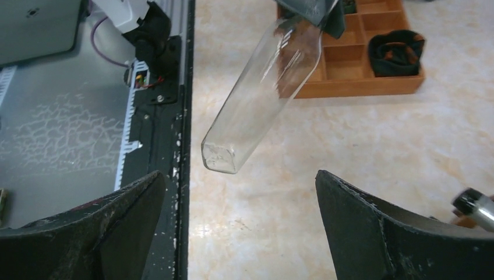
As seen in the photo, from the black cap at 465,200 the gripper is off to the left.
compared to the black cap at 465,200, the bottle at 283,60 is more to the left in this shot.
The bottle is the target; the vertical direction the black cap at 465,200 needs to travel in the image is up.
